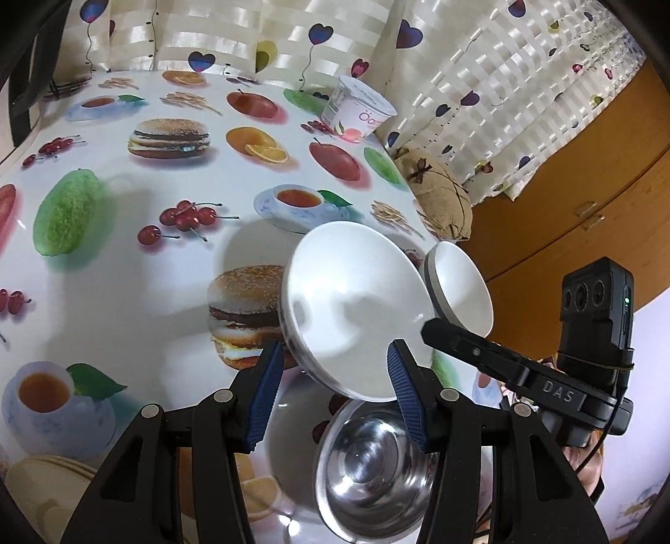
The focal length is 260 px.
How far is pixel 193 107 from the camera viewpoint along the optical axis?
23.9 cm

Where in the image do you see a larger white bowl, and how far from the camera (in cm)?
[456, 288], 29.2 cm

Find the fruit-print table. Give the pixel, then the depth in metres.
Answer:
(167,176), 0.185 metres

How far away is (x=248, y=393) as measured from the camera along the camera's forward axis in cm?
8.1

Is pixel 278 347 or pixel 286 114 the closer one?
pixel 278 347

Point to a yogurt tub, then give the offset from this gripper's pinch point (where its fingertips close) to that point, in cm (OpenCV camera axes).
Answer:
[358, 109], offset (3.9, -29.7, 19.9)

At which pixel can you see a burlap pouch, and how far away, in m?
(440, 196), 0.596 m

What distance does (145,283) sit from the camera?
14.3 cm

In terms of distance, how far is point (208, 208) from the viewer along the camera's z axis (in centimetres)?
19.6

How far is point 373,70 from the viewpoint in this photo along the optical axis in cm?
38.9

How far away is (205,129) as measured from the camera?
234mm

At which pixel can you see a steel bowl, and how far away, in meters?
(372, 465), 0.170 meters

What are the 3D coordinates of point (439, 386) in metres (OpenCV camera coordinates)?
(0.038, 0.038, 0.081)

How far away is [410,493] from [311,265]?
0.204 m

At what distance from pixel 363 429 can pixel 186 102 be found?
41.7 cm

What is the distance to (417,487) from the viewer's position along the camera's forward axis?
15.6 cm

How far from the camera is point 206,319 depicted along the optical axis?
6.30 inches

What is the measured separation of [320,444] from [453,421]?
92 millimetres

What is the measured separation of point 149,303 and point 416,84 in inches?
20.10

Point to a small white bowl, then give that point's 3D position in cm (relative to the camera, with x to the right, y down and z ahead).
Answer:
(356, 309), at (1.7, 2.1, 18.5)

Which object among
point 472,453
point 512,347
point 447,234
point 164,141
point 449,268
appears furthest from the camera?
point 512,347

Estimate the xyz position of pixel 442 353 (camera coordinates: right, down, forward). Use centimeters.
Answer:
(12.8, 8.5, 27.3)

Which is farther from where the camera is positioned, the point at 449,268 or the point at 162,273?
the point at 449,268
